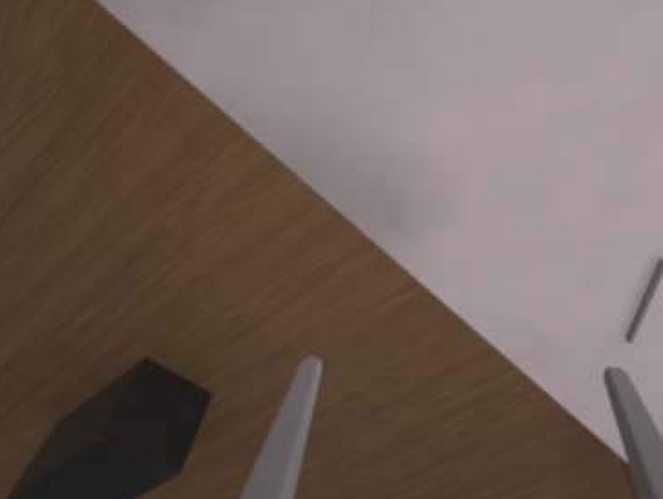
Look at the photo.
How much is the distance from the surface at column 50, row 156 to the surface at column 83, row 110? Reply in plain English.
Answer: Straight-line distance, the surface at column 50, row 156 to the surface at column 83, row 110: 152 mm.
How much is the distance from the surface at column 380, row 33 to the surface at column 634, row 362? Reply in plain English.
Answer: Straight-line distance, the surface at column 380, row 33 to the surface at column 634, row 362: 223 mm.
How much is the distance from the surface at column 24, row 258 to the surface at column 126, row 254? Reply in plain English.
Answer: Straight-line distance, the surface at column 24, row 258 to the surface at column 126, row 254: 255 mm.
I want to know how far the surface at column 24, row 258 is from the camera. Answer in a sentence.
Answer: From the viewpoint of this photo, the surface at column 24, row 258 is 1382 mm away.
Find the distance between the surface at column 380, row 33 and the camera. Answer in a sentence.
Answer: The depth of the surface at column 380, row 33 is 162 mm.
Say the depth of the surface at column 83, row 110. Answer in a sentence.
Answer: The surface at column 83, row 110 appears at a camera distance of 1076 mm.
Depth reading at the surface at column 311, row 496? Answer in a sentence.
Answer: The distance from the camera to the surface at column 311, row 496 comes out to 2035 mm.
